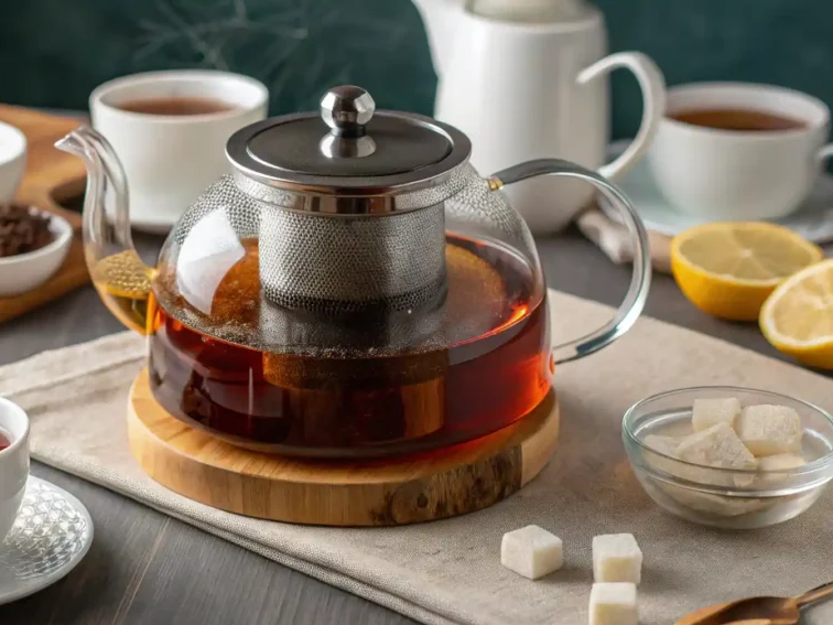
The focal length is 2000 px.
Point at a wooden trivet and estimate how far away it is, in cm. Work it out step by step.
Pixel: (342, 477)
Endpoints: (134, 456), (534, 477)
Apparent span = √((534 - 134)² + (477 - 456)²) = 401 px
Physical span ≈ 15.1 cm
Depth = focal length × physical span / apparent span = 2000 × 15.1 / 401 = 75.3 cm
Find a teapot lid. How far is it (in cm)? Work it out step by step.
Pixel: (350, 151)
Endpoints: (226, 151), (467, 153)
Apparent span = √((467 - 226)² + (153 - 151)²) = 241 px
Physical span ≈ 9.1 cm
Depth = focal length × physical span / apparent span = 2000 × 9.1 / 241 = 75.5 cm
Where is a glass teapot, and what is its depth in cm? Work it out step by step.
Pixel: (346, 284)
Endpoints: (88, 262), (639, 312)
Apparent span = √((639 - 88)² + (312 - 262)²) = 553 px
Physical span ≈ 21.0 cm
Depth = focal length × physical span / apparent span = 2000 × 21.0 / 553 = 75.9 cm
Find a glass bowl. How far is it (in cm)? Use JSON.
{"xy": [729, 484], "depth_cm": 73.1}
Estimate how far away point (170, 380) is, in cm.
77.9
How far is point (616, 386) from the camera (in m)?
0.875
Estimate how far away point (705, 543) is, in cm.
74.1
